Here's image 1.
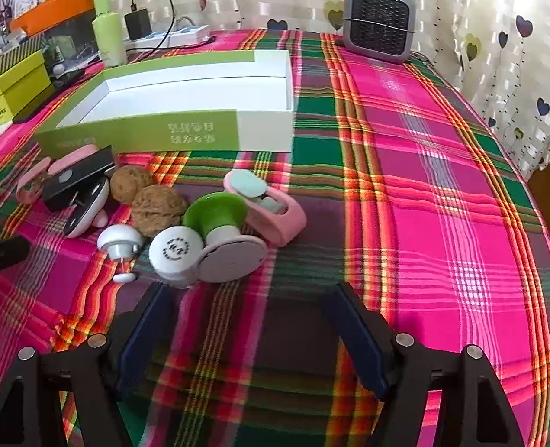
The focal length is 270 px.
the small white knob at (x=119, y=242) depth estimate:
117 millimetres
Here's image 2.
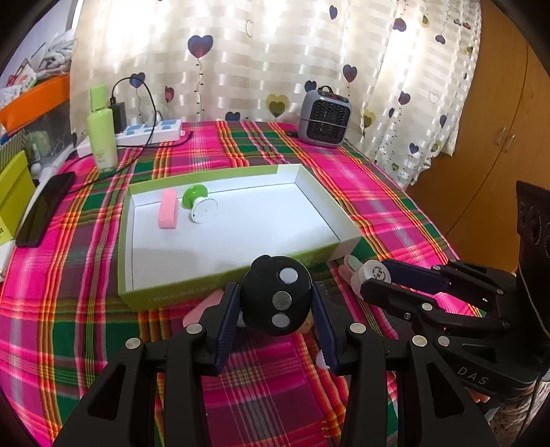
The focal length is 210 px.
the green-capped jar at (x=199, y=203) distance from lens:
209 millimetres
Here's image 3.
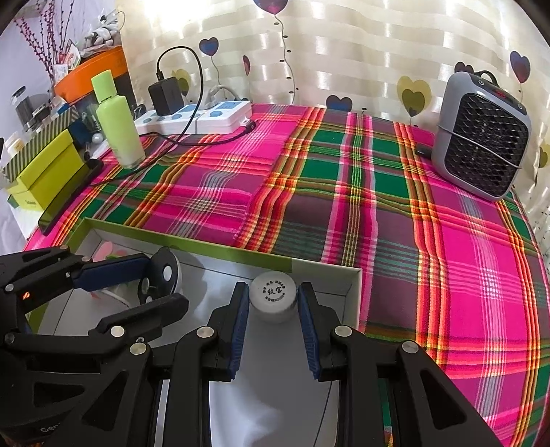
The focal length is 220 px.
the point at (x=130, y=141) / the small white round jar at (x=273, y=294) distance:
286 millimetres
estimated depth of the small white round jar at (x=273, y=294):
119 millimetres
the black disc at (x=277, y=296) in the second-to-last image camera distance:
112 millimetres
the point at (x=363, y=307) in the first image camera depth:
91 millimetres
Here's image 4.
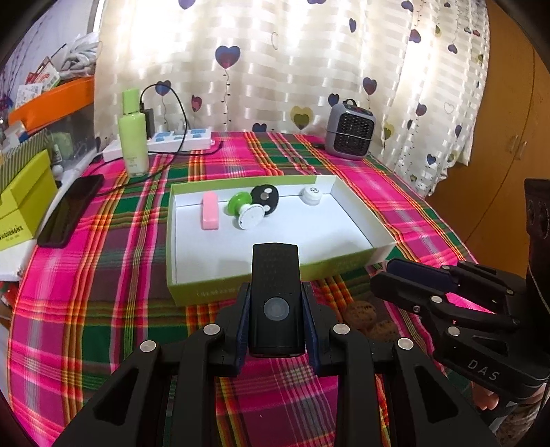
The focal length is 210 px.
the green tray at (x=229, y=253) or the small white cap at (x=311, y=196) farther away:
the small white cap
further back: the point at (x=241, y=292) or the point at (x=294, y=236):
the point at (x=294, y=236)
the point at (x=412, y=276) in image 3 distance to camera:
137 millimetres
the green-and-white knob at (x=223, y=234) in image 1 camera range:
114 millimetres
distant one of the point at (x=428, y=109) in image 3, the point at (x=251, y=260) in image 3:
the point at (x=428, y=109) in image 3
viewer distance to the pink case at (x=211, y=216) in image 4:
226 millimetres
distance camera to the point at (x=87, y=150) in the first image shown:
163 millimetres
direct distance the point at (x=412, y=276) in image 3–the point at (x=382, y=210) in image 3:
65 millimetres
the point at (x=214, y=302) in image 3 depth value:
137 millimetres
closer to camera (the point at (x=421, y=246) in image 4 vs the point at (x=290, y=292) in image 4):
the point at (x=290, y=292) in image 4
